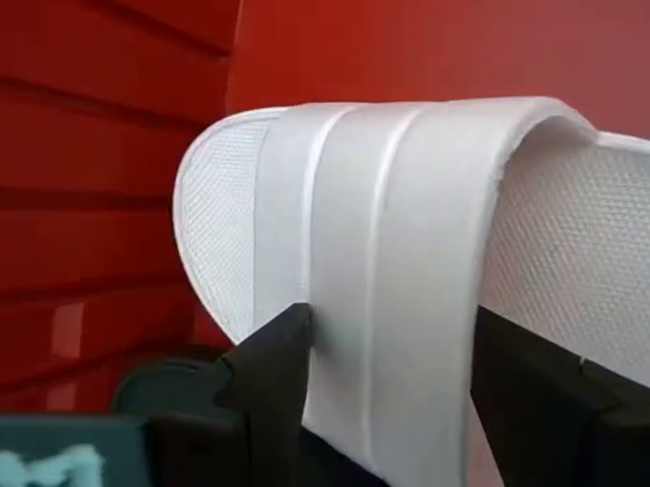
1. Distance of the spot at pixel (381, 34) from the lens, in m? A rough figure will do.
Looks like 0.16 m.
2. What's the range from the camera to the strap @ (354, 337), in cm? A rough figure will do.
It's 11 cm away.
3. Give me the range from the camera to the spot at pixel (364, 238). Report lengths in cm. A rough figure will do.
Depth: 10 cm.
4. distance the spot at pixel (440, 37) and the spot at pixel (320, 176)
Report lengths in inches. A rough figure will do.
That's roughly 3 in.
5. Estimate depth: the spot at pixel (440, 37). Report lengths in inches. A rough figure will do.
It's about 6 in away.
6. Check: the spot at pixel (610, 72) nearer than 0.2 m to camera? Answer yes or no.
Yes.
